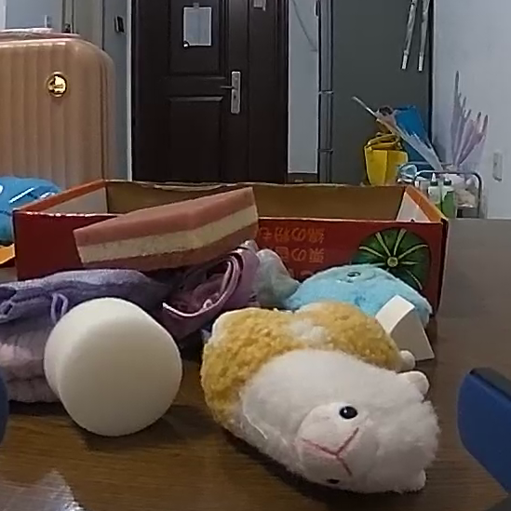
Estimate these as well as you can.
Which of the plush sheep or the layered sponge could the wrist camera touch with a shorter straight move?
the plush sheep
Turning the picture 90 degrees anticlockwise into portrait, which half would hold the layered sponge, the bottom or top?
bottom
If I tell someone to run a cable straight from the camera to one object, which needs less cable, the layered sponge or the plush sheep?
the plush sheep
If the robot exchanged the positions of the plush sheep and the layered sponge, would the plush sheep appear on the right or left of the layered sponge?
left
